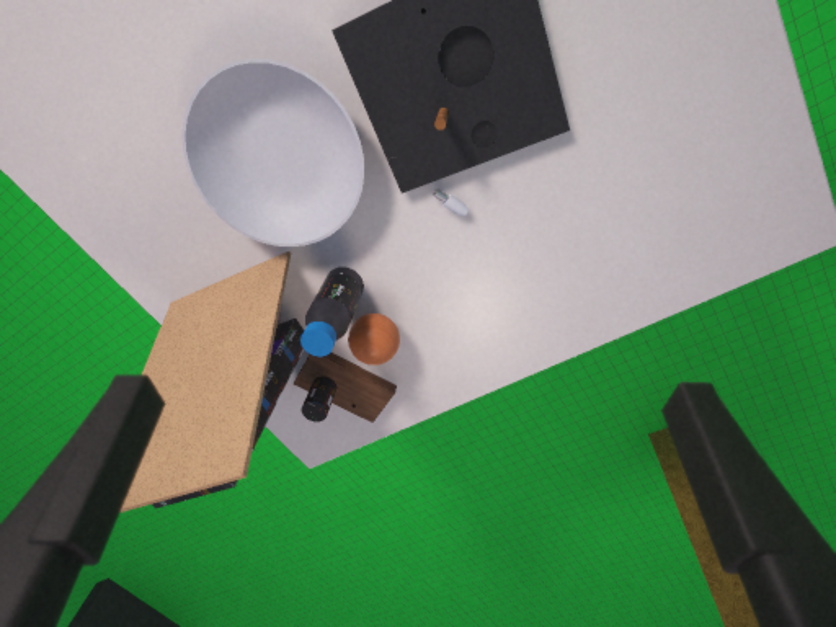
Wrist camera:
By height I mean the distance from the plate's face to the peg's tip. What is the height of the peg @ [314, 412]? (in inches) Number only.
1.8
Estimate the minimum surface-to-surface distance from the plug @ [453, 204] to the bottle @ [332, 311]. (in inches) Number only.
4.7
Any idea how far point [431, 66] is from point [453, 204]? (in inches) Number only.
4.7
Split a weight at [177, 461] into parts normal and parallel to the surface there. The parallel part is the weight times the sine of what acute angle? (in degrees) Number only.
72
